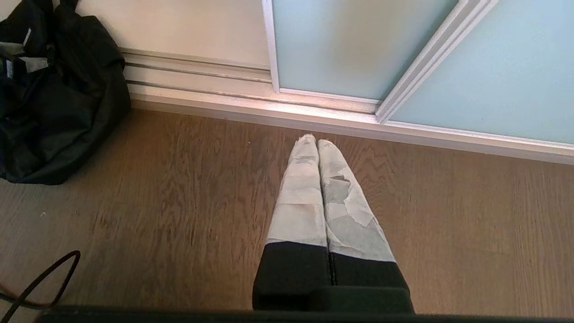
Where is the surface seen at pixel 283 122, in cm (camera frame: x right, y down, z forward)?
(-1.3, -9.1, 66.5)

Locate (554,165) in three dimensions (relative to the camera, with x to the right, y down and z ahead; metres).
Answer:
(0.650, 0.008, 0.693)

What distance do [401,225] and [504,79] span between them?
361 millimetres

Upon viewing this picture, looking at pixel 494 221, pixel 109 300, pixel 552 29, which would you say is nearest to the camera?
pixel 552 29

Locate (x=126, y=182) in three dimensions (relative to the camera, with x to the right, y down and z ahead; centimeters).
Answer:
(-36.9, 4.7, 64.9)

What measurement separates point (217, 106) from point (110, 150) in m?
0.276

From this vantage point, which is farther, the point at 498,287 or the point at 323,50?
the point at 498,287

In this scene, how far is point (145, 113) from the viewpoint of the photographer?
2.239 ft

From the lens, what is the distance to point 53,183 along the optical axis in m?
0.599

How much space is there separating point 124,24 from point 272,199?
1.693ft

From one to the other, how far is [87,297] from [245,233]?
35.7cm

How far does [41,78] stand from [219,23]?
376mm

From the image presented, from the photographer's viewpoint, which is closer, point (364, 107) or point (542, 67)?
point (542, 67)

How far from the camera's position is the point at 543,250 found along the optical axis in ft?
2.116

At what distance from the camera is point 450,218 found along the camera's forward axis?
2.137 feet

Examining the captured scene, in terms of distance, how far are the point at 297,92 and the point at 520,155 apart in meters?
0.555

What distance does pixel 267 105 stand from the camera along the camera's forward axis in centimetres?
61.8

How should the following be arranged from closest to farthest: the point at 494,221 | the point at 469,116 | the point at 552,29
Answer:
1. the point at 552,29
2. the point at 469,116
3. the point at 494,221

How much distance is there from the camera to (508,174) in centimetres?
67.9

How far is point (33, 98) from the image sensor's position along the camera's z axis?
1.870 feet

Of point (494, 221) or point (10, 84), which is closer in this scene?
point (10, 84)

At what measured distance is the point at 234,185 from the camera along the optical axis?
652mm

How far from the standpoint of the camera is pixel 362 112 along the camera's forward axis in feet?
2.015
